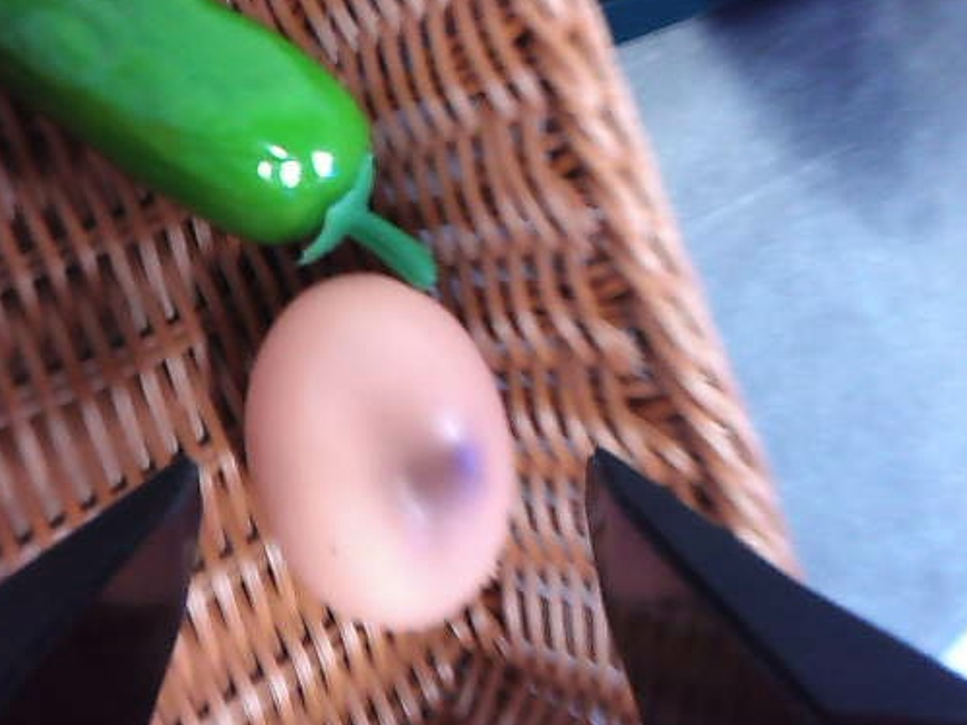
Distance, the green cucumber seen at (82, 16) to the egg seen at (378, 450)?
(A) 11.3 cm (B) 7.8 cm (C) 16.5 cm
(B) 7.8 cm

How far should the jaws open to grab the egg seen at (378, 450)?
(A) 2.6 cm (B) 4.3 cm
(B) 4.3 cm

